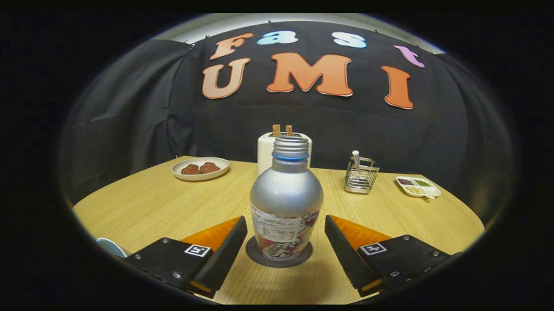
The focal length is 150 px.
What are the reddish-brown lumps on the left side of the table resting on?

A pale, shallow plate.

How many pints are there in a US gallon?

8 pints

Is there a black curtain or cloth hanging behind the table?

Yes, there is.

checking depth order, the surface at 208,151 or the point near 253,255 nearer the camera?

the point near 253,255

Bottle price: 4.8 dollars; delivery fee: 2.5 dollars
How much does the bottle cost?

4.8 dollars

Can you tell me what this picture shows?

A silver bottle stands on a wooden table between two gripper fingers, with a plate of brown food, a small wire rack and a little tray behind it and colourful letters on a black backdrop.

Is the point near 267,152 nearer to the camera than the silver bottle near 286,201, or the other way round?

the silver bottle

